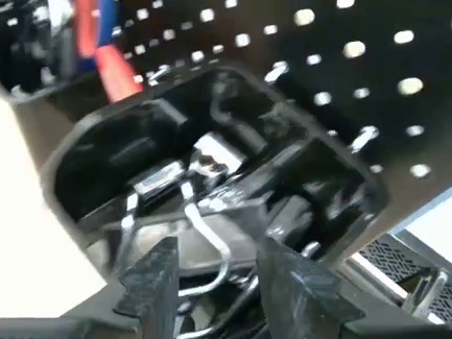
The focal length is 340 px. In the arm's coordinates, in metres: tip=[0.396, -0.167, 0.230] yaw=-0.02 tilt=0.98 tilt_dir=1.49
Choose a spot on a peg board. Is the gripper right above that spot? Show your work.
Peg board: at (404, 66)
Spot straight below the gripper: (209, 270)
Offset right in the picture ≈ 0.067 m
Offset up in the picture ≈ 0.059 m
Picture right, in the arm's axes = (cos(yaw), sin(yaw)) = (cos(-0.02), sin(-0.02)) = (1.000, -0.020)
Picture up, in the arm's axes = (-sin(yaw), cos(yaw)) = (0.020, 1.000)
Move = offset right * picture right + offset up * picture up = 0.067 * (1.000, -0.020) + 0.059 * (0.020, 1.000) = (0.068, 0.058) m
New position = tip + move = (0.396, -0.167) + (0.068, 0.058) = (0.464, -0.109) m
Length of the move = sqrt(0.068^2 + 0.058^2) = 0.089 m
Lined up (within 0.02 m)? 0.089 >= 0.02, so no
